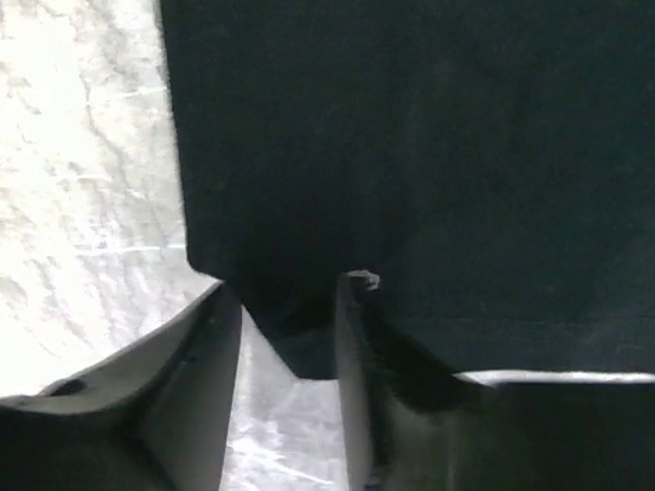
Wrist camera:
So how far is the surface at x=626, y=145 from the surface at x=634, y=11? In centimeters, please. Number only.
3.0
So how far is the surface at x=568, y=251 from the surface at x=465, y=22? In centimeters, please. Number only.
6.5
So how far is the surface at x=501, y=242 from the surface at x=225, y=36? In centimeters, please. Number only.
8.4
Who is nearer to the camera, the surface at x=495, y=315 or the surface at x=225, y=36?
surface at x=225, y=36
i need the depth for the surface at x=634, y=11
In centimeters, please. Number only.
11.0
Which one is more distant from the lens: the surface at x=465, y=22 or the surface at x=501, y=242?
surface at x=501, y=242
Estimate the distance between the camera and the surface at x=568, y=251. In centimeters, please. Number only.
14.3
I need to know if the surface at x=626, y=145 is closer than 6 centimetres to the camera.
no
